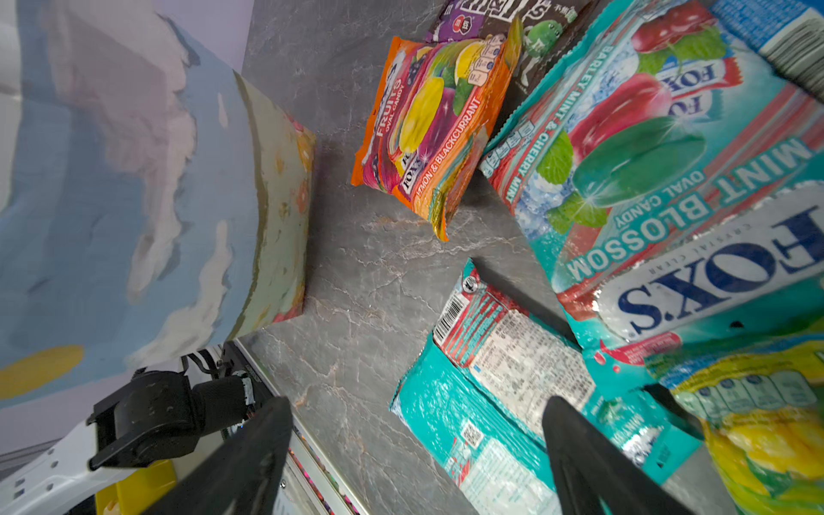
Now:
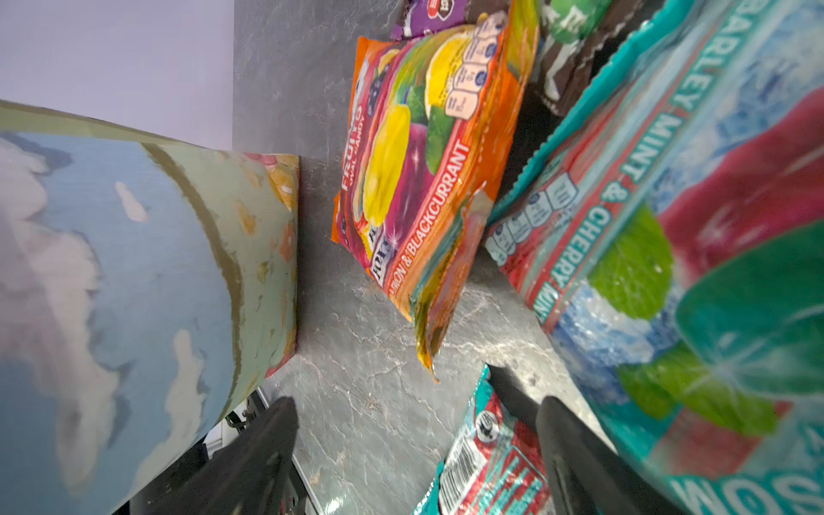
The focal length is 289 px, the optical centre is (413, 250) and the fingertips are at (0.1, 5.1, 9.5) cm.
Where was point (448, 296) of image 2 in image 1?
[457, 190]
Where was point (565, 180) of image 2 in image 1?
[528, 123]
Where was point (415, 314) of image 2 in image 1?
[436, 200]
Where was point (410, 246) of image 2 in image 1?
[438, 158]
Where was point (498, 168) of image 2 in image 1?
[493, 117]
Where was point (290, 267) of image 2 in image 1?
[303, 220]
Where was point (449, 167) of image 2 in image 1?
[467, 111]
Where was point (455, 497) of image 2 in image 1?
[446, 330]
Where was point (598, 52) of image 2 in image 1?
[548, 62]
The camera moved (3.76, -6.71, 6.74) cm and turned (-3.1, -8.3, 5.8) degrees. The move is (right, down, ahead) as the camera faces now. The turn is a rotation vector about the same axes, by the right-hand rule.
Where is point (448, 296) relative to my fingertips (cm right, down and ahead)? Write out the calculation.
Match in image 1: (457, 190)
Lens distortion: small
Corrected for the turn = (457, 190) rotated by (3.1, 8.3, -5.8) degrees = (494, 165)
Parallax in y = 165 - 296 = -131 px
Pixels from centre = 165 - 250 = -85 px
Depth = (focal length * move down - pixels from centre * move ahead) / parallax = (289 * (-6.71) - (-85) * 6.74) / (-131) = (-1939.19 - (-572.9)) / (-131) = -1366.29 / (-131) = 10.4 cm
Right of the camera = (x - centre x) * depth / focal length = (448 - 413) * 10.4 / 289 = 1.3 cm
Down from the camera = (y - centre y) * depth / focal length = (296 - 250) * 10.4 / 289 = 1.7 cm
From the fingertips = (right, down, depth) - fingertips = (1.3, 1.7, 10.4) - (0.1, 5.1, 9.5) = (1.2, -3.4, 0.9) cm
Between the fingers? no
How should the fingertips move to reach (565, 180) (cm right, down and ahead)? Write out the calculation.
Match in image 1: (528, 123)
Lens distortion: small, but non-square pixels can throw off triangulation
Depth by eye ~ 8.9 cm
Right of the camera ~ 4.7 cm
Down from the camera ~ -2.0 cm
From the fingertips = (right, down, depth) - fingertips = (4.7, -2.0, 8.9) - (0.1, 5.1, 9.5) = (4.6, -7.1, -0.6) cm
Between the fingers? no
